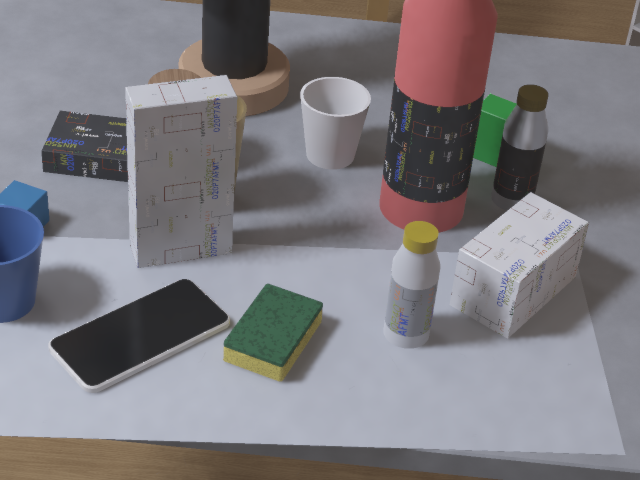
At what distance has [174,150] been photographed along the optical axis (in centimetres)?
122.3

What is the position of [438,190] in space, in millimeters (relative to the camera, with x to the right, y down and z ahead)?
(117, -49, 1335)

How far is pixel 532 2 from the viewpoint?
11.428 feet

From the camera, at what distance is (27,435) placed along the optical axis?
1.128 metres

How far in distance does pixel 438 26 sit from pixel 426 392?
329 millimetres

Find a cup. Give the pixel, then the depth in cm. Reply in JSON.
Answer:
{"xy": [331, 131], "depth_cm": 140.1}

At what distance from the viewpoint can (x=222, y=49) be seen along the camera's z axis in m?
1.479

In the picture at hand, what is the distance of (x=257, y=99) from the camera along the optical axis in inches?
58.81

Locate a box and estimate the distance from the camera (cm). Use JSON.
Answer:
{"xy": [87, 146], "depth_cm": 139.7}

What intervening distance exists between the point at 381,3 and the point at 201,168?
157.9 centimetres

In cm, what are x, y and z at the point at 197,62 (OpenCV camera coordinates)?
(-13.8, -20.0, 152.2)

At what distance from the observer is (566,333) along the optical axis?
126.9 cm

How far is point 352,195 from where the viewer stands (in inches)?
55.52

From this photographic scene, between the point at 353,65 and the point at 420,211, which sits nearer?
the point at 420,211

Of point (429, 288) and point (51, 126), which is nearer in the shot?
point (429, 288)

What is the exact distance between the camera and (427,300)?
3.956ft

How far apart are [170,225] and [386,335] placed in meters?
0.229

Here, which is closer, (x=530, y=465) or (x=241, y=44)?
(x=530, y=465)

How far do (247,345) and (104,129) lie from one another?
0.351 m
